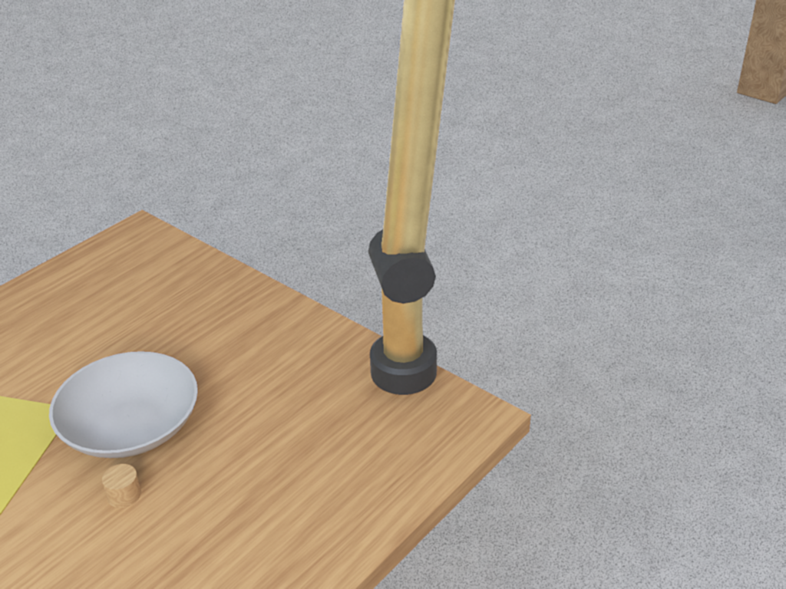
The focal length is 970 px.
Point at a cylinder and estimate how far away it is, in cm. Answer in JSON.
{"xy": [121, 485], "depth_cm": 86.8}
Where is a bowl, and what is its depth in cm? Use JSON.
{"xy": [123, 404], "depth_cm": 98.1}
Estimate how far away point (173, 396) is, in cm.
98.0
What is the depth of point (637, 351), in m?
2.04
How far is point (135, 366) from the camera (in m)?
1.00
